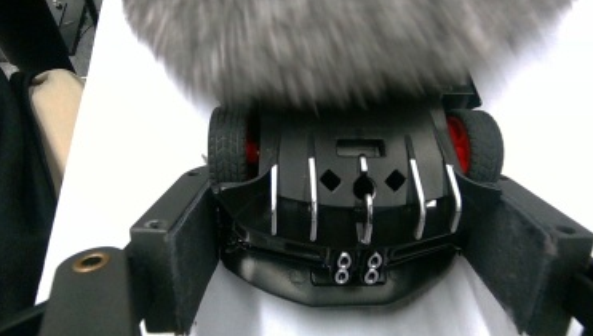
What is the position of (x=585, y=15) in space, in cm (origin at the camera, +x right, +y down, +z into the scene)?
(12.9, -6.8, 14.9)

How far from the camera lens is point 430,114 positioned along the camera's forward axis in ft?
0.246

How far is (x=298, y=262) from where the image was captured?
78 millimetres

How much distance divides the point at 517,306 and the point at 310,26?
0.069m

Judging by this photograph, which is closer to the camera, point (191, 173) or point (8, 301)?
point (191, 173)

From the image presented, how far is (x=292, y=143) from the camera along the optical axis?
7.2 cm

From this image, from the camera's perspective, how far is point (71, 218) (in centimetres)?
11.0

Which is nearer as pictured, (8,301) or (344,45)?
(344,45)

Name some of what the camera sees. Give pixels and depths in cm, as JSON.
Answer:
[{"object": "cloth", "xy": [344, 24], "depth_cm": 6.8}, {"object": "black toy car", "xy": [352, 176], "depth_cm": 6.9}]

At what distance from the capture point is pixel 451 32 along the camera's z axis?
69mm

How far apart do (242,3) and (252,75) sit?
0.049 feet

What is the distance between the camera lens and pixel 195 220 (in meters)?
0.071

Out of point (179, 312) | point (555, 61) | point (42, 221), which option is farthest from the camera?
point (42, 221)

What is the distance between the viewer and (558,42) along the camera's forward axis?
141mm

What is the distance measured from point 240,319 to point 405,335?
0.146 feet

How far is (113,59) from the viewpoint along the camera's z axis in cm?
14.2

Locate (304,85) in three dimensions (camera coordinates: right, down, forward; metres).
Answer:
(0.002, -0.017, 0.073)

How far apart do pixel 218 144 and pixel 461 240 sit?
0.199 ft
